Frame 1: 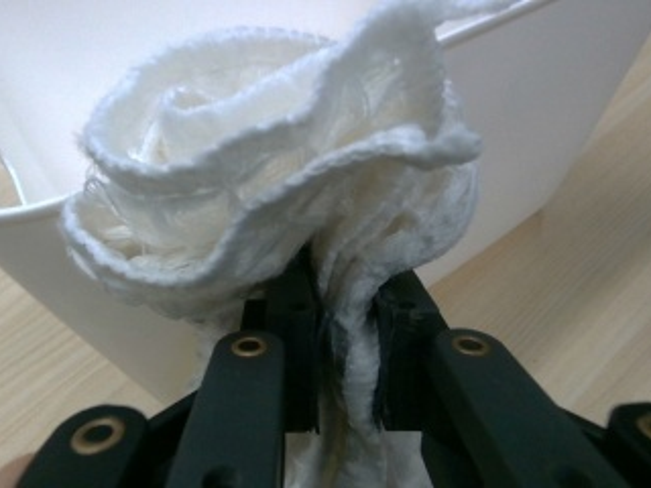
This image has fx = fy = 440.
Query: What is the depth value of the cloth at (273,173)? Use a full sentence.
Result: From where the picture was taken, the cloth at (273,173) is about 8.5cm away.
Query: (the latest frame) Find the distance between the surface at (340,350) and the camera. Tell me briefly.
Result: The scene depth at the surface at (340,350) is 8.7cm.
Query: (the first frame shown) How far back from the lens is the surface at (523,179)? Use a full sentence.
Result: The distance from the camera to the surface at (523,179) is 21.6cm.
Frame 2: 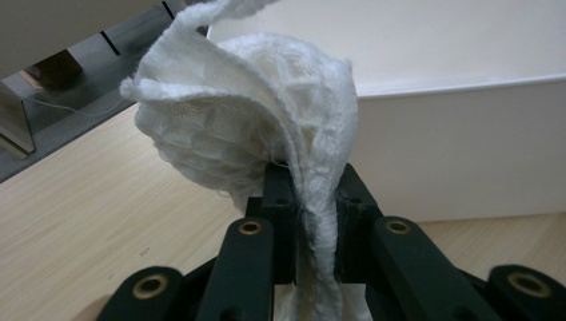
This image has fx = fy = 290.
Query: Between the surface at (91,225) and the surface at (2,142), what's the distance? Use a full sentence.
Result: In the real scene, the surface at (91,225) and the surface at (2,142) are separated by 145.4cm, point to point.
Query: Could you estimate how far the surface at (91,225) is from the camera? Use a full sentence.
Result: The z-distance from the camera to the surface at (91,225) is 28.1cm.
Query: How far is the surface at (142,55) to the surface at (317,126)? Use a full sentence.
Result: The straight-line distance between the surface at (142,55) and the surface at (317,126) is 194.5cm.
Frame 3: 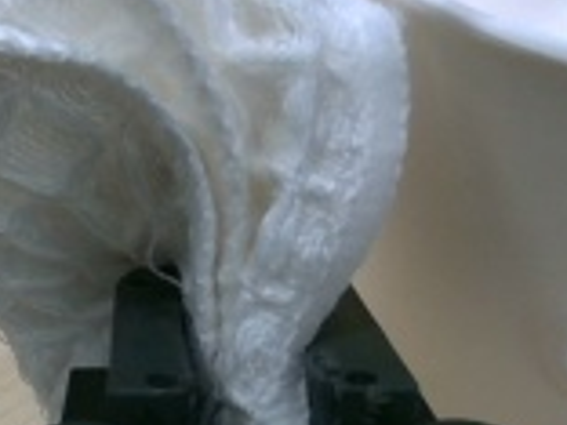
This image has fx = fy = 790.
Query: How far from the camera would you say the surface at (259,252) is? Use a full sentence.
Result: From where the picture was taken, the surface at (259,252) is about 8.7cm away.
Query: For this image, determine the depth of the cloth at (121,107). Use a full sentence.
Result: In camera coordinates, the cloth at (121,107) has a depth of 8.7cm.
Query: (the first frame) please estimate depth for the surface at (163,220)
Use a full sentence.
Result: The range from the camera to the surface at (163,220) is 8.7cm.
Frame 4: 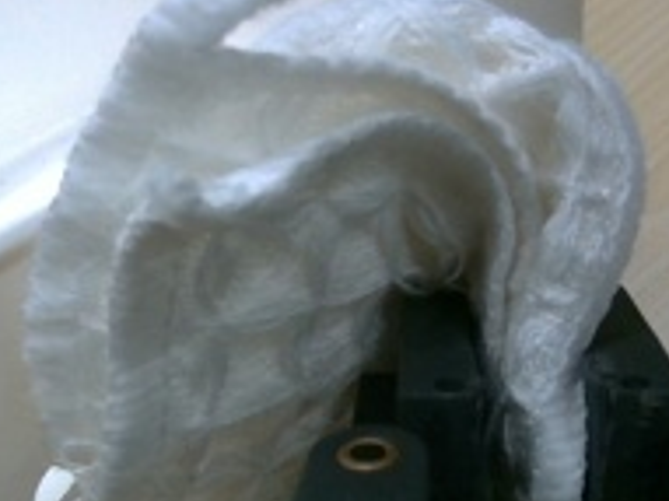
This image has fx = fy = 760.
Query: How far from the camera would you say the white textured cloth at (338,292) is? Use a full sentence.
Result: The white textured cloth at (338,292) has a depth from the camera of 9.2cm.
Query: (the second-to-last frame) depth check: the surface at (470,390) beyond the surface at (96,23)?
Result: Yes.
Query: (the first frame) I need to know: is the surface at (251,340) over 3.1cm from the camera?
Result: Yes.
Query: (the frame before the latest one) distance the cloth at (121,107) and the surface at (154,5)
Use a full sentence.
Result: The vector from the cloth at (121,107) to the surface at (154,5) has a length of 1.1cm.
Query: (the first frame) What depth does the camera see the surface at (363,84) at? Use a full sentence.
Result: The camera's distance to the surface at (363,84) comes out to 8.3cm.
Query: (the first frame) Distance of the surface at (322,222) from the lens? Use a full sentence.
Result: The camera sees the surface at (322,222) at a depth of 8.8cm.
